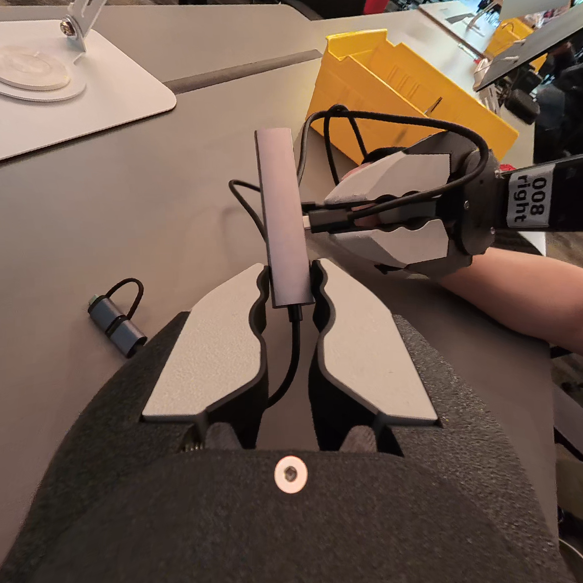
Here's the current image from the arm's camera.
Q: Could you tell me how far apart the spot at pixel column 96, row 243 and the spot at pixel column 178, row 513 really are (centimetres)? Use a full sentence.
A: The estimated distance from the spot at pixel column 178, row 513 to the spot at pixel column 96, row 243 is 22 cm.
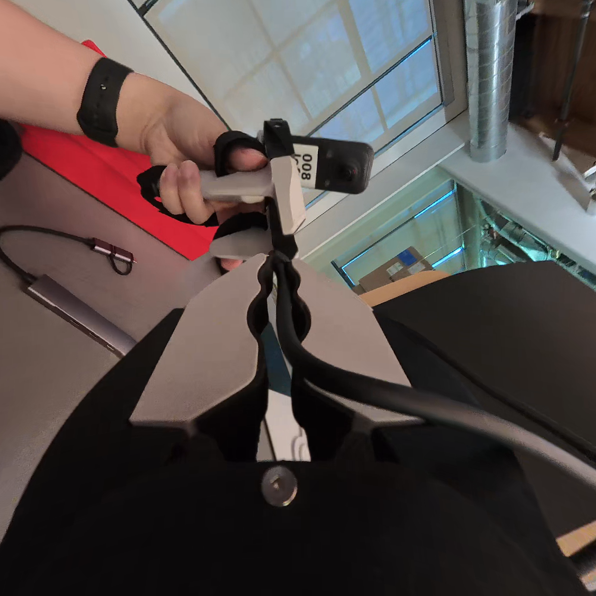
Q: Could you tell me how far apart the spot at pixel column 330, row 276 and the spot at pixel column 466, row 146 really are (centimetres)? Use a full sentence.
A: The estimated distance from the spot at pixel column 466, row 146 to the spot at pixel column 330, row 276 is 235 cm.
